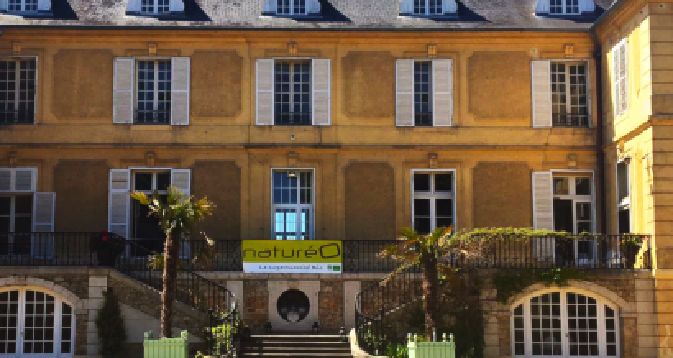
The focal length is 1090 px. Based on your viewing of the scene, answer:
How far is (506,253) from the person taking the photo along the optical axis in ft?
67.2

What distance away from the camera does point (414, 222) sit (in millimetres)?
22440

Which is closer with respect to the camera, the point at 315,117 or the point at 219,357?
the point at 219,357

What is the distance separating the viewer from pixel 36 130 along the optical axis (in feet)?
72.2

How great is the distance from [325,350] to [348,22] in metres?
7.45

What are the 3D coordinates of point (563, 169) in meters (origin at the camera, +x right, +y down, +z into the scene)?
(4.64, -0.19, 22.56)

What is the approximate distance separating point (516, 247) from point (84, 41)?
9636 mm

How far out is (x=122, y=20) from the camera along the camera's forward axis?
22.6 m

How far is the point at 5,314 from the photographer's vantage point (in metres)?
19.3

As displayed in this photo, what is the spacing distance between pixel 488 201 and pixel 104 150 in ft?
26.0

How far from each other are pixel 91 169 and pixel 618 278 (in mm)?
10469

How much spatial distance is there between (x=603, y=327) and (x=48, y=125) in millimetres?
11508

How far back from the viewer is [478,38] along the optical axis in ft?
74.3

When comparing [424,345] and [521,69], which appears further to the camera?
[521,69]

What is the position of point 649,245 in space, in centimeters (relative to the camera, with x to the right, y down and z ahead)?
(556, 118, 1974)

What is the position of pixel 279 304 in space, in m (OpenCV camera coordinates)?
(-1.07, 2.36, 20.61)

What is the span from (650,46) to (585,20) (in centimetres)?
361

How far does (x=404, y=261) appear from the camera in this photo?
2057 cm

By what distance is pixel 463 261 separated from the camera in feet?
64.8

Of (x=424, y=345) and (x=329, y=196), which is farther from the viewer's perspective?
(x=329, y=196)

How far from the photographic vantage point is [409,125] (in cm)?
2252
